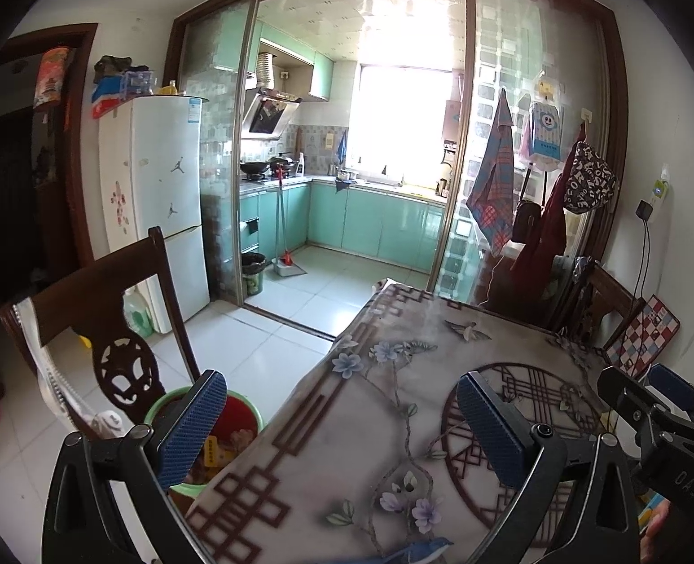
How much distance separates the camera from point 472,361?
0.54 meters

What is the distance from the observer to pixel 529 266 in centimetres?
98.5

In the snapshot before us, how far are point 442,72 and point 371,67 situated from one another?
824mm

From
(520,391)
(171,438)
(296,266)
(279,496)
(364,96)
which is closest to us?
(171,438)

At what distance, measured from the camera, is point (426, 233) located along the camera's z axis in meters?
2.59

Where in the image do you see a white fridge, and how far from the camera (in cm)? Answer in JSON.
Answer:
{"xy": [160, 196], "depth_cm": 122.0}

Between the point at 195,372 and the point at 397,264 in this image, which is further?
the point at 397,264

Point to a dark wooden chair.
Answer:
(98, 317)

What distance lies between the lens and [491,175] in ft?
3.13

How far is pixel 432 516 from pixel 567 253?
1272 millimetres

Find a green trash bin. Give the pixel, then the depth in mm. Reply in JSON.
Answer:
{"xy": [190, 488], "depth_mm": 288}

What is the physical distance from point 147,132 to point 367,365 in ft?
4.89

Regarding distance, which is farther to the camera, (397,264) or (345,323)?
(397,264)

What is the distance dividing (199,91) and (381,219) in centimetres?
201.6

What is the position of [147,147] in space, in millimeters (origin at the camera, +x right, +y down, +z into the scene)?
(-1022, -708, 1025)

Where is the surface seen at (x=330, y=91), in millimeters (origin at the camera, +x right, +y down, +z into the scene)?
(-184, -2323, 2773)

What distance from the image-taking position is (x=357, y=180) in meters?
2.87

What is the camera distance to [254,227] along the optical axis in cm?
214.6

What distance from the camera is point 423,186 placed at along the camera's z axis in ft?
9.37

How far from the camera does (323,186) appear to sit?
2.75m
